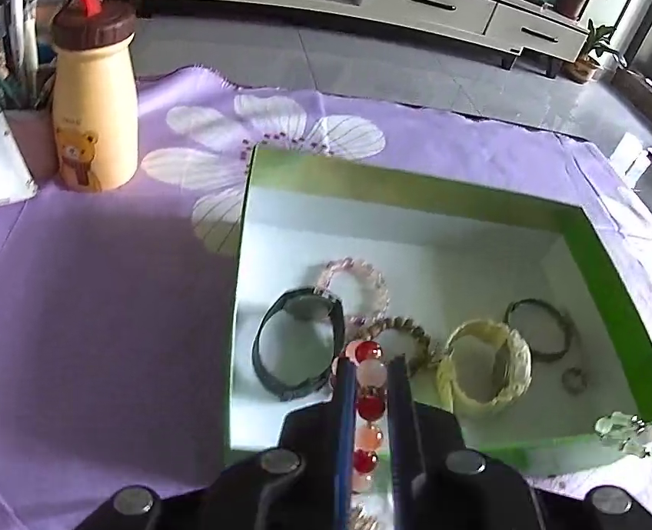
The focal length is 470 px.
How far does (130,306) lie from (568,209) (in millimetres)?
347

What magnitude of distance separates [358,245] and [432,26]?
1780 mm

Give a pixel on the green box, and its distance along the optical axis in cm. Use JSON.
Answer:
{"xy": [606, 263], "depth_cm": 32.3}

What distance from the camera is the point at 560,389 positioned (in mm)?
315

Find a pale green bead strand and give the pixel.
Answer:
(649, 431)

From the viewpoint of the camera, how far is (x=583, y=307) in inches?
13.53

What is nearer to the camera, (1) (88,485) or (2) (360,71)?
(1) (88,485)

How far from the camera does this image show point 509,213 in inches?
14.25

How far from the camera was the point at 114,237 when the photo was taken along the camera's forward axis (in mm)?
322

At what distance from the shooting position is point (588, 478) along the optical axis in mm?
270

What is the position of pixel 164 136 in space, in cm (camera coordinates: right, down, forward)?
(-15.2, -11.8, 41.1)

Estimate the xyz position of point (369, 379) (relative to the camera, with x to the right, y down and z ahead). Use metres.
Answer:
(0.012, 0.032, 0.128)

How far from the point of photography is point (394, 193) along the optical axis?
34.2 centimetres

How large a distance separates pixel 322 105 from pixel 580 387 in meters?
0.386

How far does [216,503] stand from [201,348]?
0.222 m

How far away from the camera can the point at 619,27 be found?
216.1 centimetres

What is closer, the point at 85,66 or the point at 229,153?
the point at 85,66

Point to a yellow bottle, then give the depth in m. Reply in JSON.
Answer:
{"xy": [93, 101], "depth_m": 0.293}

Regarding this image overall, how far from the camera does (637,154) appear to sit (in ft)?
6.091

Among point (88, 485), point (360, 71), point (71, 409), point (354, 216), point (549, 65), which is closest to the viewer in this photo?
point (88, 485)
